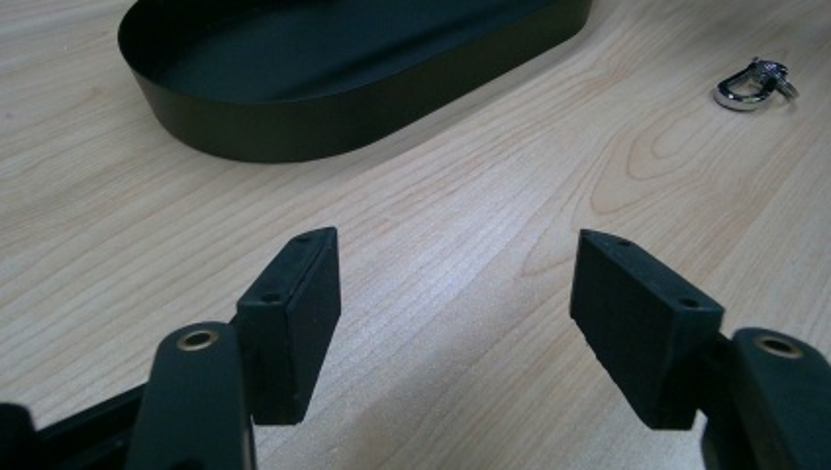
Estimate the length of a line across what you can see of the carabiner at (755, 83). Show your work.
Physical size ~ 4.0 cm
Edges: (715, 94), (787, 75)
Size in the image = sqrt((787 - 715)**2 + (94 - 75)**2) = 74 px
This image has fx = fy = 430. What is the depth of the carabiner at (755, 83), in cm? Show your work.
Depth = focal length * physical size / size in the image = 430 * 4.0 / 74 = 23.2 cm
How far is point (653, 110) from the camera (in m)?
0.217
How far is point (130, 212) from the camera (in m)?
0.166
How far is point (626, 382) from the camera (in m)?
0.078
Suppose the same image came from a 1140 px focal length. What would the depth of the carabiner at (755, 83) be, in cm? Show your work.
Depth = focal length * physical size / size in the image = 1140 * 4.0 / 74 = 61.6 cm
